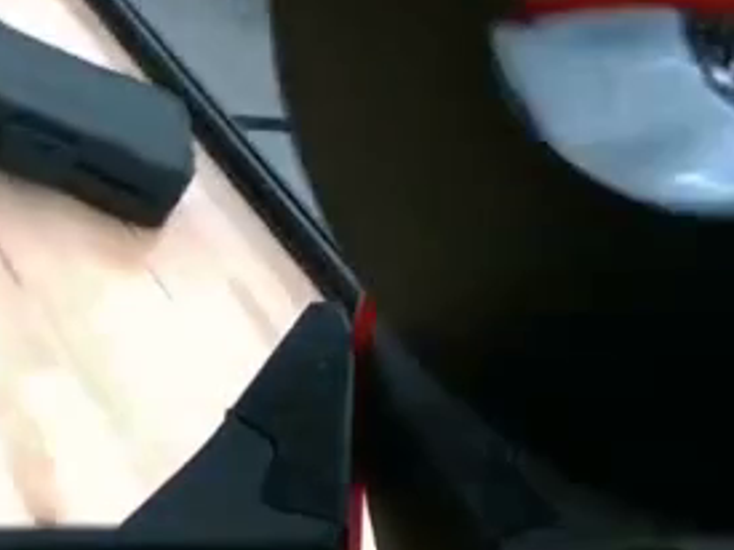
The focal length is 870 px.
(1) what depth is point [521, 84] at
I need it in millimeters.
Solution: 58 millimeters.
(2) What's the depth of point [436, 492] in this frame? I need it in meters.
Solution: 0.073 meters.
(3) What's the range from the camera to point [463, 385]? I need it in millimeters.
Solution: 73 millimeters.
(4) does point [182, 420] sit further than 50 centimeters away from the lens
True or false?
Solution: False.
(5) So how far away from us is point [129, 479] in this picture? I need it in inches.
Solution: 12.8 inches.
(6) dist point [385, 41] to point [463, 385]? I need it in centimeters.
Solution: 2.9 centimeters.
